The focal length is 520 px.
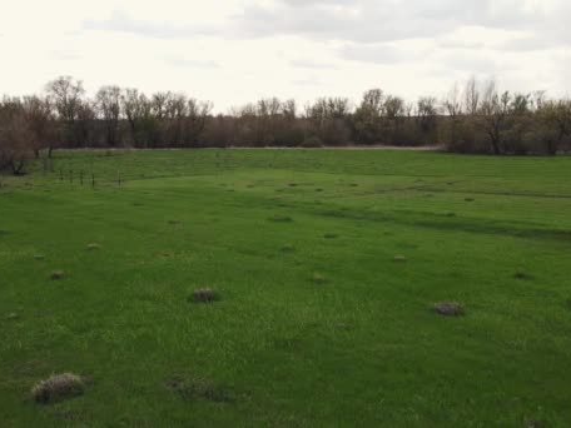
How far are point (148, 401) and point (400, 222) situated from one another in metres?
25.6

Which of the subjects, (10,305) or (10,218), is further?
(10,218)

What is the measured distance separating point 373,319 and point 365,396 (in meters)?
4.56

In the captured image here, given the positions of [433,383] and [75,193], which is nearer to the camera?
[433,383]

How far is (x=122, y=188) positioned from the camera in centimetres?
5591

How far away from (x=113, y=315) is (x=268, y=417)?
288 inches

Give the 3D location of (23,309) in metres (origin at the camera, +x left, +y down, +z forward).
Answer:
(7.95, 2.90, 15.56)

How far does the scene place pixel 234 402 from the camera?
979 centimetres

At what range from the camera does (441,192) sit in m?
50.5

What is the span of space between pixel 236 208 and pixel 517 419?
31884 millimetres

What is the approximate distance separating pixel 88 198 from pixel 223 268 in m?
30.0

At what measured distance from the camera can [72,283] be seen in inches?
724

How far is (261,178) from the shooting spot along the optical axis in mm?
67259

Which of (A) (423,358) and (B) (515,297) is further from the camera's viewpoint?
(B) (515,297)

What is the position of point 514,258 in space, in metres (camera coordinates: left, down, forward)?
(-9.69, 1.89, 22.25)

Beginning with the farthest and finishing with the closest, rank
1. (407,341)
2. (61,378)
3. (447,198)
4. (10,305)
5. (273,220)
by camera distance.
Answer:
(447,198) > (273,220) > (10,305) > (407,341) > (61,378)

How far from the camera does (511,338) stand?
1297 centimetres

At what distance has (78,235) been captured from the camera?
92.1 feet

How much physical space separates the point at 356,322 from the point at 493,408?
5111 millimetres

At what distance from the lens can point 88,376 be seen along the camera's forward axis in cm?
1093

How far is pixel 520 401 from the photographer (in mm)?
9738

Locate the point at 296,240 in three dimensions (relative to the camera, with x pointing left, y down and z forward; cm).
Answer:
(-54, 137, 2642)

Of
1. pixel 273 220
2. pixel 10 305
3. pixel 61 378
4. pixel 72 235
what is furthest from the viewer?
pixel 273 220
